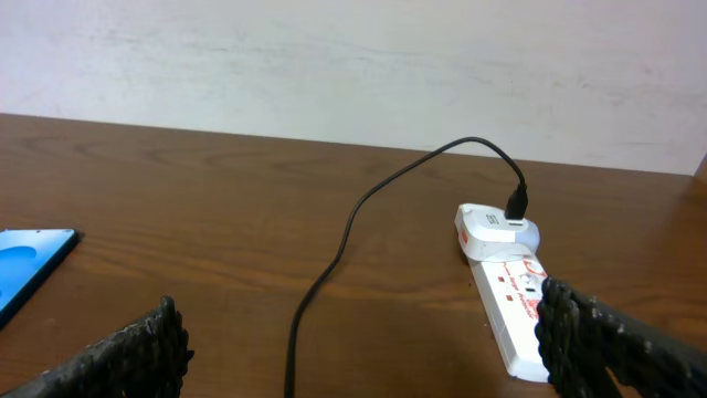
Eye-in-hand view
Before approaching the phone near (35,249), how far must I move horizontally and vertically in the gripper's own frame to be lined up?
Left by 29.7 cm / down by 11.2 cm

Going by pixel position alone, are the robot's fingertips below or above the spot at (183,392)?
Above

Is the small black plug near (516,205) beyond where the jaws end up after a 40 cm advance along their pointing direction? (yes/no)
No

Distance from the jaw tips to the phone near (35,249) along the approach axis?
20.9 cm

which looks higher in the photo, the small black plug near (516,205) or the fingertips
The small black plug near (516,205)

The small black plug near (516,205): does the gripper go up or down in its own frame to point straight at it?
Down

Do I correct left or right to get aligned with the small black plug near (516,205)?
Right

